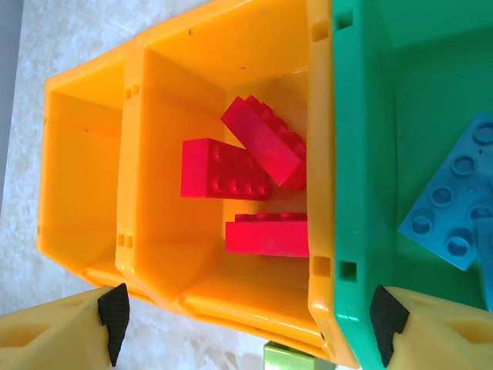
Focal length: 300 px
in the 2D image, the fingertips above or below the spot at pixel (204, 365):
above
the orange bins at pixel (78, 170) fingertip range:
22.1 cm
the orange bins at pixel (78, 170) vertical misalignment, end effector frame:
2.5 cm down
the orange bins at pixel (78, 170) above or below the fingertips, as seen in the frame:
above
